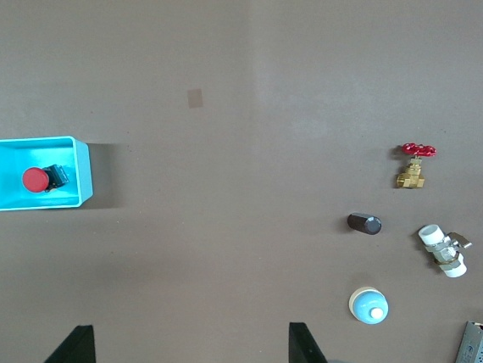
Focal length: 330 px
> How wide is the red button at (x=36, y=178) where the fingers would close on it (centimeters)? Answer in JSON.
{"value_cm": 4.0}
